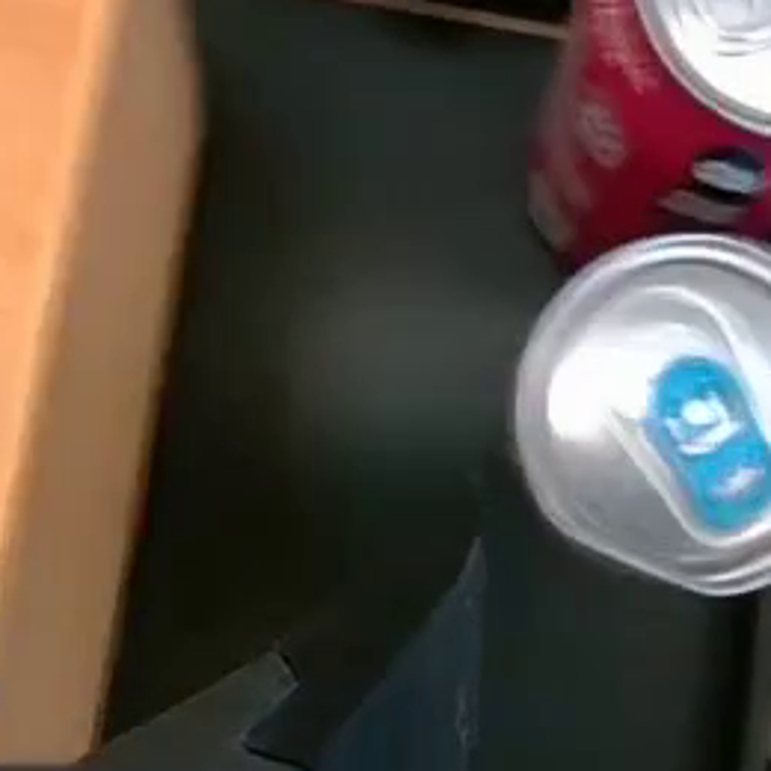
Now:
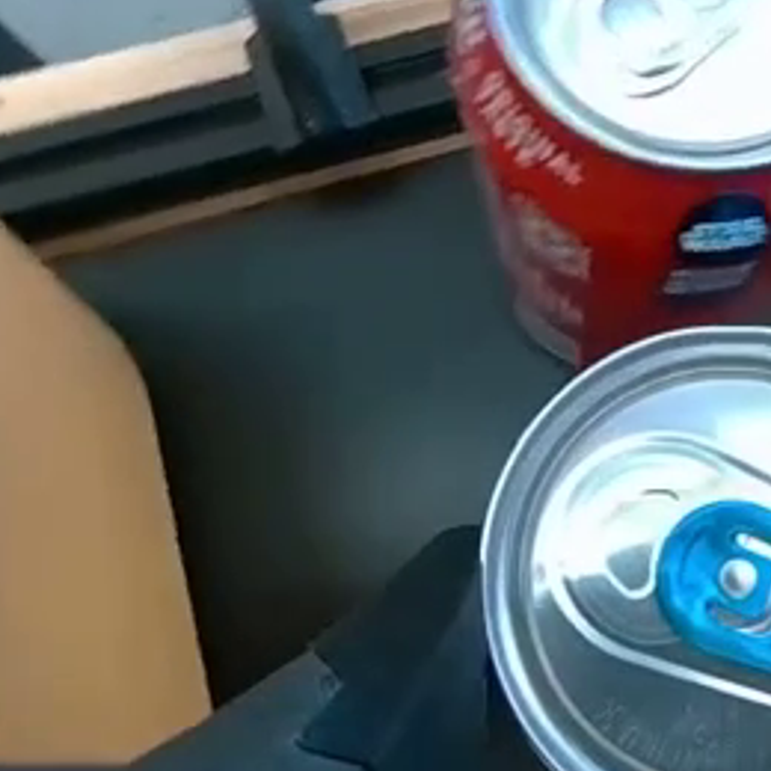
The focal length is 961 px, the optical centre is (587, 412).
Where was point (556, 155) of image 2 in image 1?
[635, 67]
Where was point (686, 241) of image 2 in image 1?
[699, 170]
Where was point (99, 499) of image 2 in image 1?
[152, 178]
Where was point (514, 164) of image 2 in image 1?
[599, 60]
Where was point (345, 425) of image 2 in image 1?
[349, 216]
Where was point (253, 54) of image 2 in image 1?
out of view
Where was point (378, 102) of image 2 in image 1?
out of view
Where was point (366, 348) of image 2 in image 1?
[392, 162]
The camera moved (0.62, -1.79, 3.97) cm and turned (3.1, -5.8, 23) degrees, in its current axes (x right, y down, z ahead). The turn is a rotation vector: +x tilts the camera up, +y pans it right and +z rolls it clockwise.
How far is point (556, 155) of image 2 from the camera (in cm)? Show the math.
Match in image 1: (635, 67)
Lens distortion: small
With the camera's turn undone = (635, 67) rotated by (-3.1, 5.8, -23) degrees = (602, 112)
Shift in x = 602 - 556 = 46 px
Pixels from centre = 602 - 587 = 15 px
Depth = (focal length × move right - pixels from centre × move ahead) / shift = (961 × 0.62 - 15 × 3.97) / 46 = (595.82 - 59.55) / 46 = 536.27 / 46 = 11.7 cm
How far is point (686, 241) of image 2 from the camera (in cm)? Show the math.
Match in image 1: (699, 170)
Lens distortion: small
With the camera's turn undone = (699, 170) rotated by (-3.1, 5.8, -23) degrees = (700, 177)
Shift in y = 177 - 241 = -64 px
Pixels from centre = 177 - 412 = -235 px
Depth = (focal length × move down - pixels from centre × move ahead) / shift = (961 × (-1.79) - (-235) × 3.97) / (-64) = (-1720.19 - (-932.95)) / (-64) = -787.24 / (-64) = 12.3 cm
